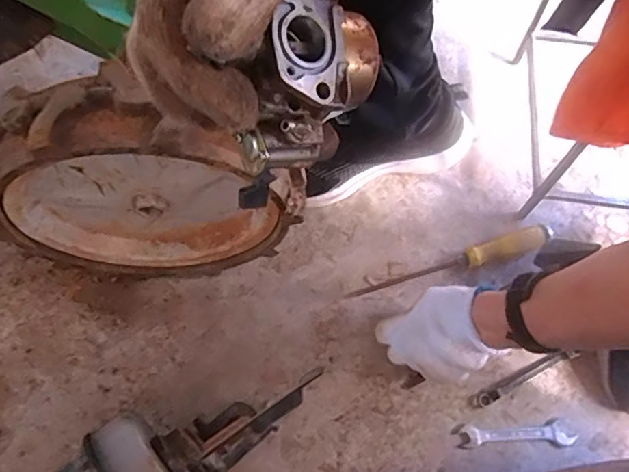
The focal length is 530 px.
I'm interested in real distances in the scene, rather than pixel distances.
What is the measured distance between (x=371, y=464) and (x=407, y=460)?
0.132 ft

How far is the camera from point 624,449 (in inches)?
23.31

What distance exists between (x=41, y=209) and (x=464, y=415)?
51.3 centimetres

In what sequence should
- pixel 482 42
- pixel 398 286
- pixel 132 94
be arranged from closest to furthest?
pixel 132 94
pixel 398 286
pixel 482 42

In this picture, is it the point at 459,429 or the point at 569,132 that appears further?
the point at 459,429

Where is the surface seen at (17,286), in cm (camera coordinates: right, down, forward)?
(-37.3, 6.4, 66.9)

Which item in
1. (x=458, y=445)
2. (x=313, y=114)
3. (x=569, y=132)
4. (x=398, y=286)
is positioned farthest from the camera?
(x=398, y=286)

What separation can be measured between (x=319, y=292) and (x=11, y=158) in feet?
1.227

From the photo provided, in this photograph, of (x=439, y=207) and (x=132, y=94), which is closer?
(x=132, y=94)

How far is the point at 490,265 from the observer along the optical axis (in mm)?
679

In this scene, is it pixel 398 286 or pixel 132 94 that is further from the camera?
pixel 398 286

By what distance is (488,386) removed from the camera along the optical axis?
625 millimetres

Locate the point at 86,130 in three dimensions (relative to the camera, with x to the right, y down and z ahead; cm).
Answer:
(-17.4, -8.0, 40.6)

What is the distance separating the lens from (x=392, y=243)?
69.6 cm

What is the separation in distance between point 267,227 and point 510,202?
34.7cm

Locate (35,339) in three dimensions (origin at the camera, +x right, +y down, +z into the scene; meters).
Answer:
(-0.337, 0.125, 0.643)

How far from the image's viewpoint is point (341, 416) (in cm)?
61.6

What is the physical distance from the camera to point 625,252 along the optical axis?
381 millimetres

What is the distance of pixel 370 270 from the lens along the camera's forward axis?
68.2 centimetres

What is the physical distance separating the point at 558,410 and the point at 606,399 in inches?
2.14

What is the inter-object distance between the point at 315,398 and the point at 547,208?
1.307 feet

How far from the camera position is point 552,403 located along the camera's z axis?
2.021 feet

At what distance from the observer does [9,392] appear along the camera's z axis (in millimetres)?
620
